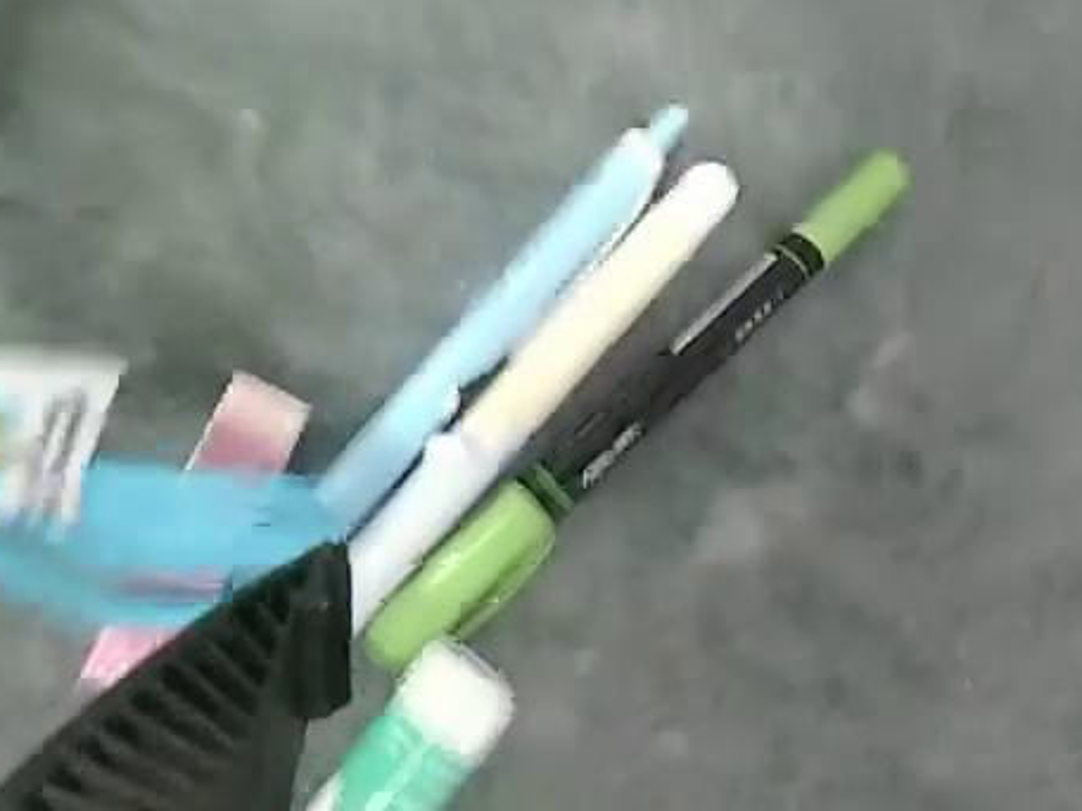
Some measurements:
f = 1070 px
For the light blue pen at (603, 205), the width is 0.012 metres.
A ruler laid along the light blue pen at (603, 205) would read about 0.107 metres.
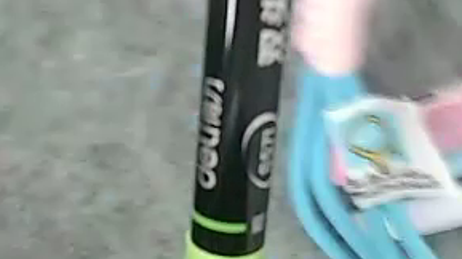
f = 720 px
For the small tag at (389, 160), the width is 0.029 metres.
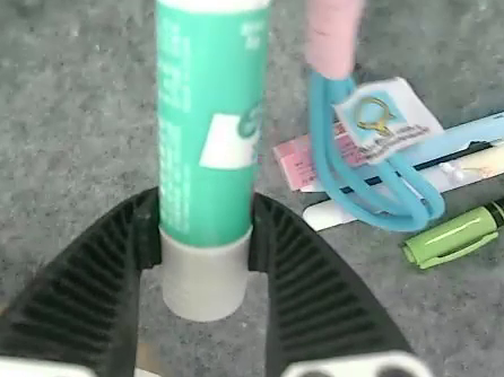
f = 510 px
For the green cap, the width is 0.016 metres.
